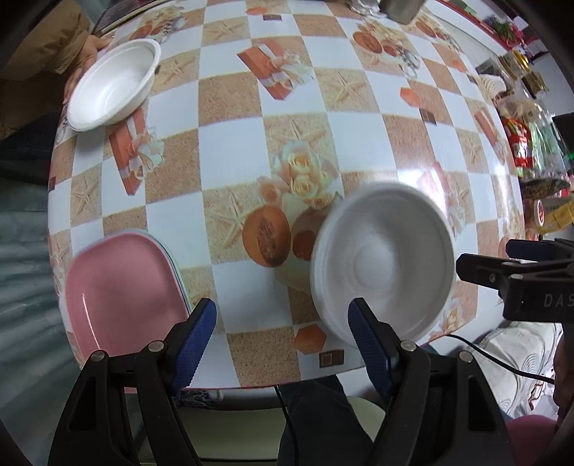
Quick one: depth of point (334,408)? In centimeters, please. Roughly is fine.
30 cm.

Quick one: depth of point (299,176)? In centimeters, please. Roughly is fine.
19 cm.

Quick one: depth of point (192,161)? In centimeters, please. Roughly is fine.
19 cm.

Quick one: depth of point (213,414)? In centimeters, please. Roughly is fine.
63 cm.

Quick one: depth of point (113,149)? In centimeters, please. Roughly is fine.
18 cm.

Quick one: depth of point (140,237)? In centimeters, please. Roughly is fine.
16 cm.

